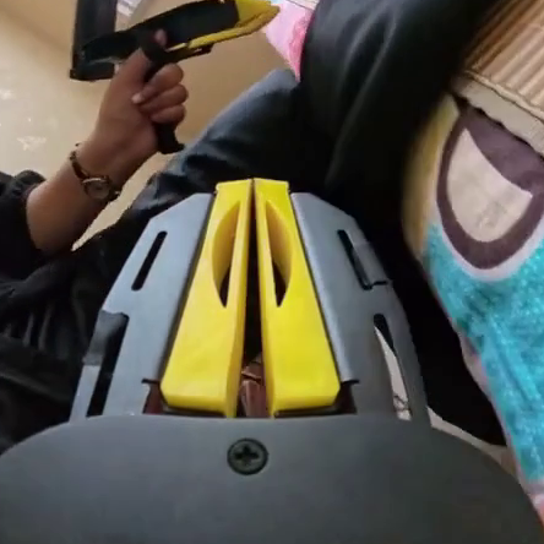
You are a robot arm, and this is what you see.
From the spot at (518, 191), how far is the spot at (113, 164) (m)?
0.33 m
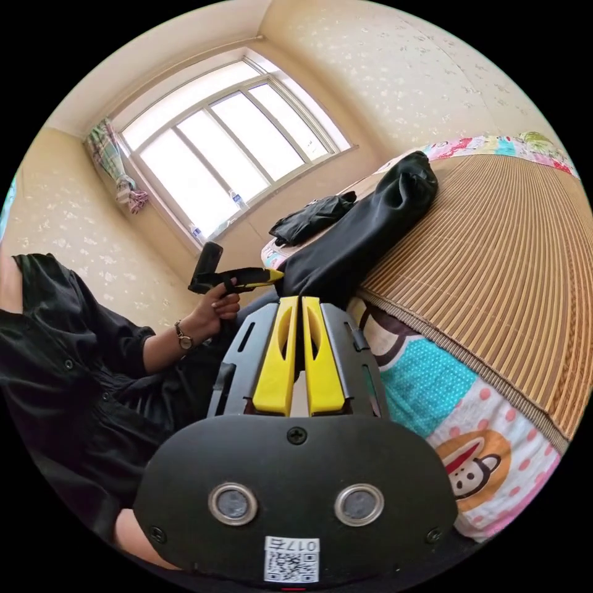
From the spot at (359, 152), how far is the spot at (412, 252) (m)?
1.84 m
